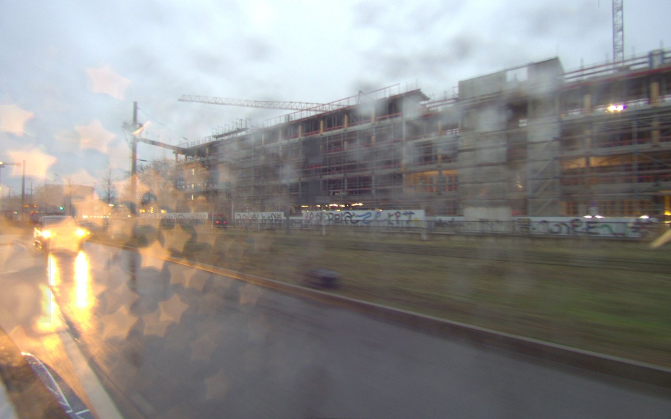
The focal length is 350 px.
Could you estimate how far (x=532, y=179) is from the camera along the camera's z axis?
4011 cm

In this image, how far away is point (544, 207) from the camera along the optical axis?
3919cm

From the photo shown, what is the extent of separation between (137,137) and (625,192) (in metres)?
44.6

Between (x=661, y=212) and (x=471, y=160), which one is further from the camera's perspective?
(x=471, y=160)

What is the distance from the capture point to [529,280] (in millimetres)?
8437

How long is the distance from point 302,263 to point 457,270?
5170 mm

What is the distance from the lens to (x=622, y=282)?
29.6 feet

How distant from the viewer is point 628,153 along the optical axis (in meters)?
33.4

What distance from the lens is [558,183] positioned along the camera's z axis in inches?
1513

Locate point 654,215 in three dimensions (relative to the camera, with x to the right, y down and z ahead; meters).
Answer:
(32.92, 0.74, 35.47)

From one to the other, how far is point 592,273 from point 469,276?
5.10 meters

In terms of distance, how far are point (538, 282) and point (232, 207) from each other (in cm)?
6894

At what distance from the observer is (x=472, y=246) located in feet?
81.3

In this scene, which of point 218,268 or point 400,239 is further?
point 400,239

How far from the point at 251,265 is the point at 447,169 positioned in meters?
40.6

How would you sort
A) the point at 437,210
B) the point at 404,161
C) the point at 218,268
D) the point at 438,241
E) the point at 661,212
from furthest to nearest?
the point at 437,210
the point at 404,161
the point at 661,212
the point at 438,241
the point at 218,268

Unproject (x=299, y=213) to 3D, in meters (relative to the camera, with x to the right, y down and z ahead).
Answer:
(-5.68, 0.92, 64.41)

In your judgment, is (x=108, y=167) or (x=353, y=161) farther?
(x=353, y=161)

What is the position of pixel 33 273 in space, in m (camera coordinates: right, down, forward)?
(-8.73, 1.86, 10.23)

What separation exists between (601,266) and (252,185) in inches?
2617

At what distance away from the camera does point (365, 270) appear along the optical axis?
10680mm

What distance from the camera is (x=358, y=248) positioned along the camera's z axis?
895 inches

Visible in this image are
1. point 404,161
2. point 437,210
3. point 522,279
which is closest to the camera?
point 522,279
